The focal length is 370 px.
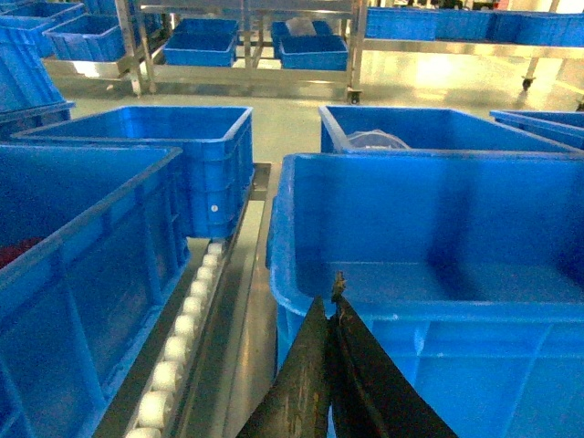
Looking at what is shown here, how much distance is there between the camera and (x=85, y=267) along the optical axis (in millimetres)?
283

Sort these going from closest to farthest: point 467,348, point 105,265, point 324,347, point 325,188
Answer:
point 324,347
point 467,348
point 105,265
point 325,188

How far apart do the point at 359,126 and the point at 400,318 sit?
0.795m

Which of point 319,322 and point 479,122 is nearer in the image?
point 319,322

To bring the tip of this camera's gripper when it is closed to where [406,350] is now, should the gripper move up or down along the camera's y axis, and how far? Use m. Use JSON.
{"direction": "down", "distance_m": 0.043}

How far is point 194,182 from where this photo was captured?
559 mm

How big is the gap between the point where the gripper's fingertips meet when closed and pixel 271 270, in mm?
126

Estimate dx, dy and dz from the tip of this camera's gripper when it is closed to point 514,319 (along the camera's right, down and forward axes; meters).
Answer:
(0.096, 0.024, 0.080)

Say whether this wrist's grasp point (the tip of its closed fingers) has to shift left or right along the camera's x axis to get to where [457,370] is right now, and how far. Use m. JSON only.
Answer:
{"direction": "right", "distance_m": 0.078}

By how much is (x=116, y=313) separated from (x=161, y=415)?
0.332ft

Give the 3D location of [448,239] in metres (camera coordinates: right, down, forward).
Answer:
(0.214, 0.019, 0.532)

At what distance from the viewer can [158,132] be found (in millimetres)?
930

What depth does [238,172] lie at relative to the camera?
2.205ft

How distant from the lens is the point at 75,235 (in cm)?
26.4

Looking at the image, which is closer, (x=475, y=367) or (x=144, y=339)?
(x=475, y=367)

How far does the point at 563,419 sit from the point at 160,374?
1.083 feet

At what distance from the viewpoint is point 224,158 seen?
55.4 centimetres

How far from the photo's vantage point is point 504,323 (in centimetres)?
18.6

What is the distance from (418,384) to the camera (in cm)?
20.5

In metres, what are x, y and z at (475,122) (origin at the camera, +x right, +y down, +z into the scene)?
(0.386, -0.230, 0.808)

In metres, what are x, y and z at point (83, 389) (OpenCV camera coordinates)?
(-0.171, 0.128, 0.285)

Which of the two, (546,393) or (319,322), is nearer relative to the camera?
(319,322)

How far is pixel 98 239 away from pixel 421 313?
257 millimetres

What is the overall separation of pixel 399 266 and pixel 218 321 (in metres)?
0.279

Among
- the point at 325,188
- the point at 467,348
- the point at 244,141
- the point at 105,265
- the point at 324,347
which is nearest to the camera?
the point at 324,347

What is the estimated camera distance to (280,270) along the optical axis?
0.720 ft
